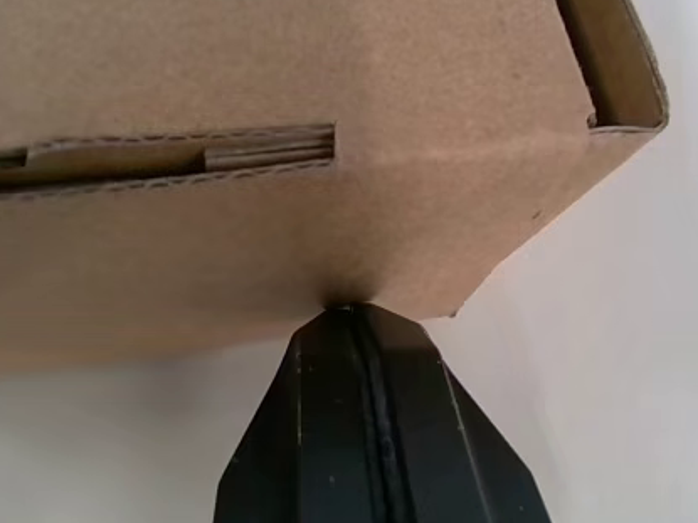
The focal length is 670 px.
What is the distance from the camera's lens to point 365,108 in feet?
0.215

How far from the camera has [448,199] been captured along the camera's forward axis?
0.074 m

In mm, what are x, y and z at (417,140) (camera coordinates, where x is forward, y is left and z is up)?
(66, -7, 12)

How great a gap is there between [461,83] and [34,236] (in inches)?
1.78

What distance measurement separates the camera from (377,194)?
0.069 m

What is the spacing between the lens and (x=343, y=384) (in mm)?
71

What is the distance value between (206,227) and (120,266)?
0.037 ft

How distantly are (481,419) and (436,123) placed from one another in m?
0.030

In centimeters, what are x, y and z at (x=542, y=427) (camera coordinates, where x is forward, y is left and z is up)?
(11.8, -3.4, -3.0)

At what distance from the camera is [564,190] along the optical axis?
81 mm

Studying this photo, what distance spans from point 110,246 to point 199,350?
0.039m

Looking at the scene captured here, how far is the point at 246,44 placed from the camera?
0.214ft

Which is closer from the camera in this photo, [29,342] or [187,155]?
[187,155]

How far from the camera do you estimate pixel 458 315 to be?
121 millimetres

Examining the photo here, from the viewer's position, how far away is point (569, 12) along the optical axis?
0.264 ft

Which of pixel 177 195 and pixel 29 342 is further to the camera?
pixel 29 342

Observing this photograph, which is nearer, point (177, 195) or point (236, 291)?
point (177, 195)

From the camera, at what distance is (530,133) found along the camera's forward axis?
0.070 metres

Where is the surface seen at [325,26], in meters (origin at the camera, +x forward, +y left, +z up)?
(0.068, 0.003, 0.024)
